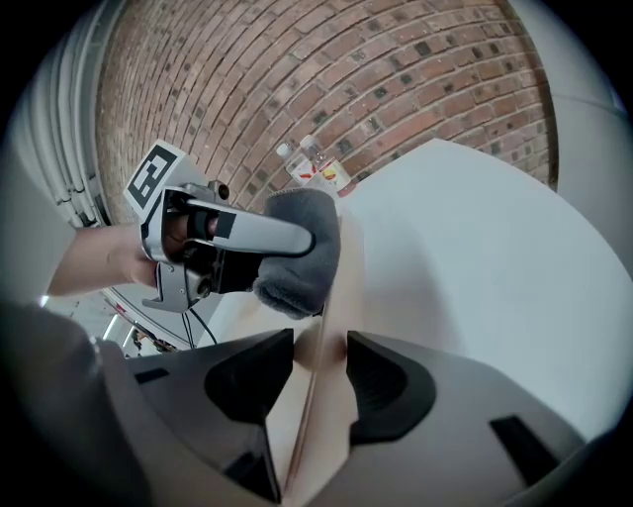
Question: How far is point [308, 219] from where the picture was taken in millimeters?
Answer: 127 millimeters

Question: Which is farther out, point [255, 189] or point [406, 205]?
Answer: point [255, 189]

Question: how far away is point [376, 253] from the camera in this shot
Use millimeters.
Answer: 214 millimeters

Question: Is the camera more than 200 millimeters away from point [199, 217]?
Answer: no

